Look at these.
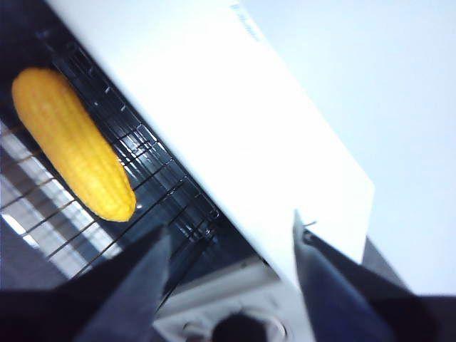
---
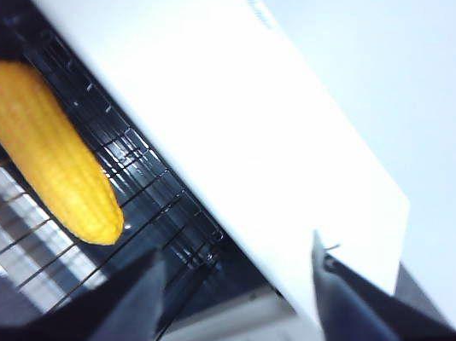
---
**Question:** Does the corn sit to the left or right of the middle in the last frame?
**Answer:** left

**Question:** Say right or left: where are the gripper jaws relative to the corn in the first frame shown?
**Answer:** right

